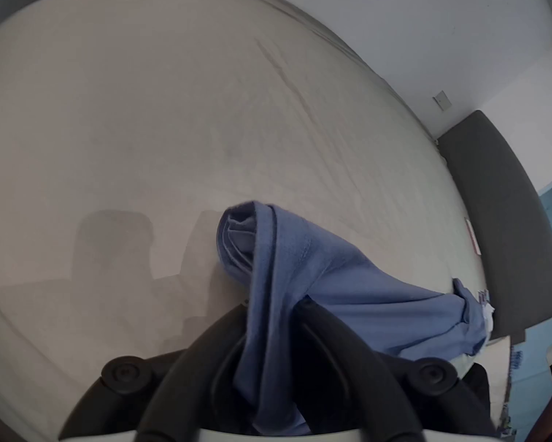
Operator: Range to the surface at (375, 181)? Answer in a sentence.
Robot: The depth of the surface at (375, 181) is 12.0 in.
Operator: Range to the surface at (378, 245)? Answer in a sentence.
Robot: The depth of the surface at (378, 245) is 9.6 in.
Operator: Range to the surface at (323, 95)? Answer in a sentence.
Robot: The depth of the surface at (323, 95) is 13.1 in.
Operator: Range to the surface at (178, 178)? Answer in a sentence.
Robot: The depth of the surface at (178, 178) is 5.5 in.
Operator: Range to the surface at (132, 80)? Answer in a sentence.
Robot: The depth of the surface at (132, 80) is 5.5 in.
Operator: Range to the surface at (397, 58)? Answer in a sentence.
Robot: The depth of the surface at (397, 58) is 33.7 in.
